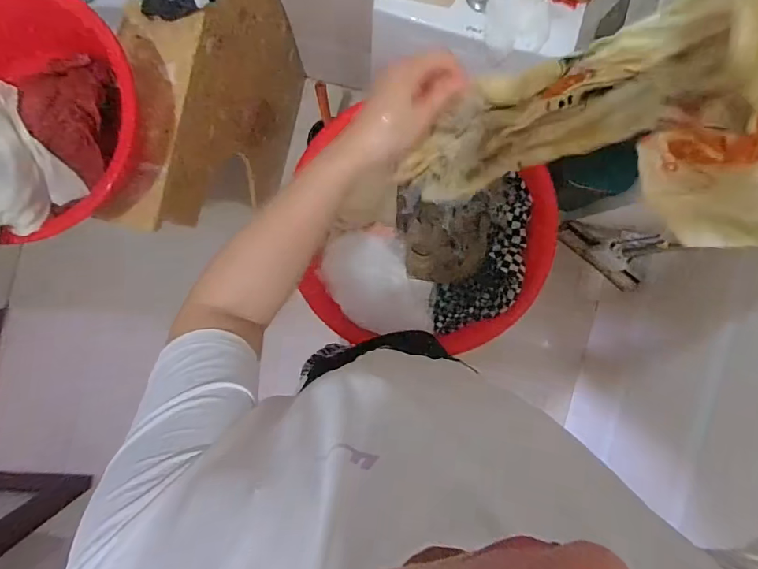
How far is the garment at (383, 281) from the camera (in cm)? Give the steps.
Endpoints: (324, 284), (433, 285)
Actual size ≈ 21.8 cm
Size in the image = √((433 − 324)² + (285 − 284)²) = 109 px
Focal length ≈ 450 px
Depth = focal length × actual size ÷ size in the image = 450 × 21.8 ÷ 109 = 90.0 cm
